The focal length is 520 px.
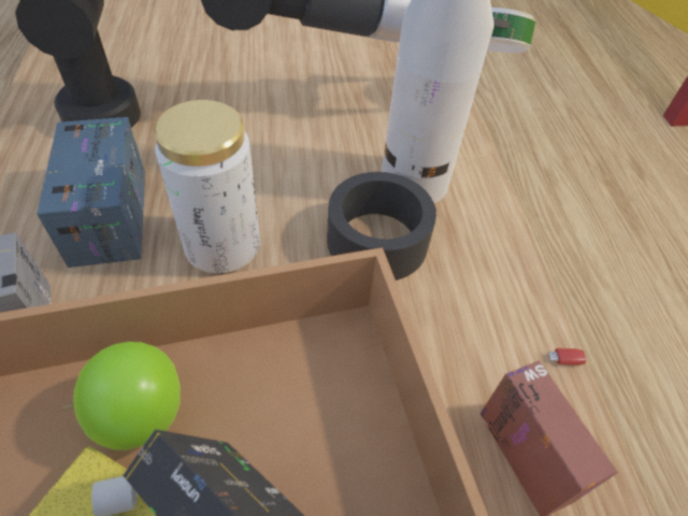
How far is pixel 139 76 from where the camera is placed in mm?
686

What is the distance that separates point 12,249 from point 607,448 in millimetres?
487

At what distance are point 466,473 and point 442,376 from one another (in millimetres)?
126

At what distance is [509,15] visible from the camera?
22.30 inches

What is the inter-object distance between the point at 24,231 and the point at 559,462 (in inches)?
20.02

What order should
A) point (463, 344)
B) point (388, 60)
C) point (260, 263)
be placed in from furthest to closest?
point (388, 60), point (260, 263), point (463, 344)

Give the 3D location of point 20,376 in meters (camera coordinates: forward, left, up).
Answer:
(0.415, 0.256, -0.094)

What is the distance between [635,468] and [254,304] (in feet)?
3.956

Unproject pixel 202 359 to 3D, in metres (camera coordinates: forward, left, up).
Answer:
(0.433, 0.117, -0.084)

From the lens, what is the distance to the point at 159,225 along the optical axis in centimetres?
52.7

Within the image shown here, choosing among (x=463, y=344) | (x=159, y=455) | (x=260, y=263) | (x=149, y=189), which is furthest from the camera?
(x=149, y=189)

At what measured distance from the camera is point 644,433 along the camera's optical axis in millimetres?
1294

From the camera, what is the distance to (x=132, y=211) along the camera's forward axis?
19.17 inches

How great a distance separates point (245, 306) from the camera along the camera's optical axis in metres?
0.427

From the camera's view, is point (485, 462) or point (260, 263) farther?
point (260, 263)

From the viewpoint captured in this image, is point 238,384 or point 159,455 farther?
point 238,384

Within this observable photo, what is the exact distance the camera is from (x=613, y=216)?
176.9 cm

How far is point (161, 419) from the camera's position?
355 millimetres

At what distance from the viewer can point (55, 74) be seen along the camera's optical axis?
68.0cm

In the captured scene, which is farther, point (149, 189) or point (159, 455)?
point (149, 189)

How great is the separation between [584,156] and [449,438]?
190.0 centimetres

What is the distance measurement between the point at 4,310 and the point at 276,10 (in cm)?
36.9

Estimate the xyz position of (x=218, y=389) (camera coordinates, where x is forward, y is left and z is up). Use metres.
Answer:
(0.417, 0.100, -0.105)
